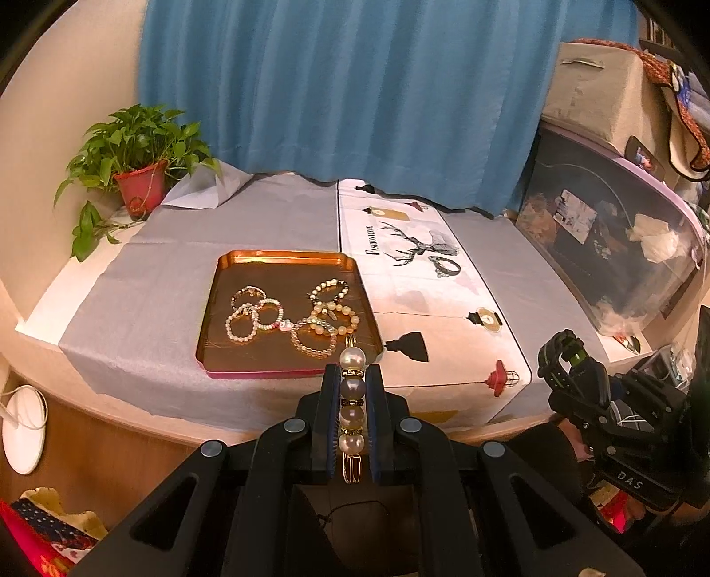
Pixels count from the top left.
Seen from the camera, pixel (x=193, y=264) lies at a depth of 0.450 metres.
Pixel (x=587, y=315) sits 0.555 metres from the camera.
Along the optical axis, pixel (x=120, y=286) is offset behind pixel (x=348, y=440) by 0.264 metres.
